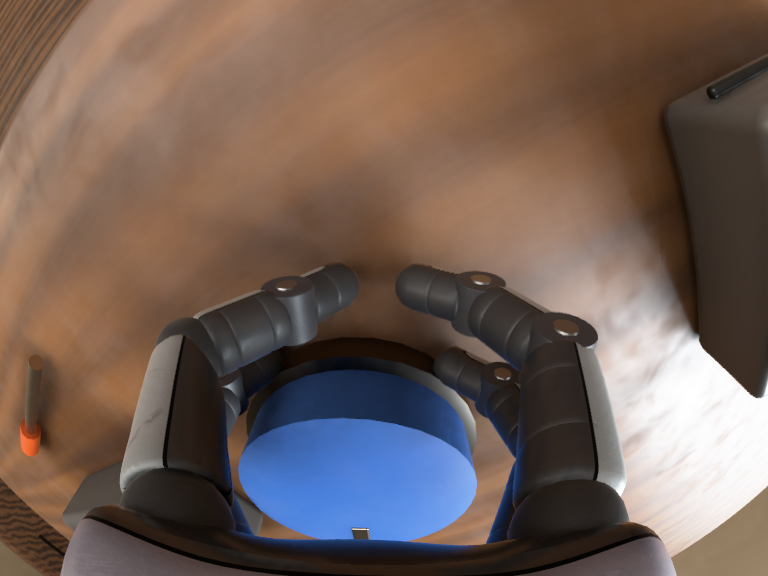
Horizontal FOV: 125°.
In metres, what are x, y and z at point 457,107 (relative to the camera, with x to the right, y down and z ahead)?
(0.025, -0.061, 0.107)

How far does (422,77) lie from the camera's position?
0.103 meters

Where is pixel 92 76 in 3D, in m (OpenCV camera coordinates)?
(-0.125, -0.091, 0.095)

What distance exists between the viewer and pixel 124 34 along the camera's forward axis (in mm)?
89

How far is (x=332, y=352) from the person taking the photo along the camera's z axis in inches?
5.30

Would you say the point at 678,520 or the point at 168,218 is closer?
the point at 168,218

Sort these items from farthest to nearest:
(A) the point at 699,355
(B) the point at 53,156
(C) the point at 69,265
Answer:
1. (A) the point at 699,355
2. (C) the point at 69,265
3. (B) the point at 53,156

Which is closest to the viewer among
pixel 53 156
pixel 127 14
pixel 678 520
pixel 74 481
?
pixel 127 14

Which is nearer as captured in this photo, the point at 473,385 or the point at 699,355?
the point at 473,385

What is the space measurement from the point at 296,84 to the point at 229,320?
81mm

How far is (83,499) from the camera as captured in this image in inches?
6.54

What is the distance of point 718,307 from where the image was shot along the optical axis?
0.114m

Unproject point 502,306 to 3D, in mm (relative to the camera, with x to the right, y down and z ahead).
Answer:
(32, 5, 92)

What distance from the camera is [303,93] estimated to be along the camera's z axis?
0.345 ft

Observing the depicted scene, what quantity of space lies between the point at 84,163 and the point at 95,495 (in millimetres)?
221

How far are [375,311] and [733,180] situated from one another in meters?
0.148

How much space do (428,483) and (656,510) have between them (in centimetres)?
33.4

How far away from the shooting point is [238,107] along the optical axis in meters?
0.106

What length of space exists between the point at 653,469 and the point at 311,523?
0.858 ft

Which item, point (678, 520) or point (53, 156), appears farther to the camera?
point (678, 520)

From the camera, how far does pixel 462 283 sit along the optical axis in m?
0.104

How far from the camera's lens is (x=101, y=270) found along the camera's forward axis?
0.132 m

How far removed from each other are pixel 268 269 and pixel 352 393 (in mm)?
57
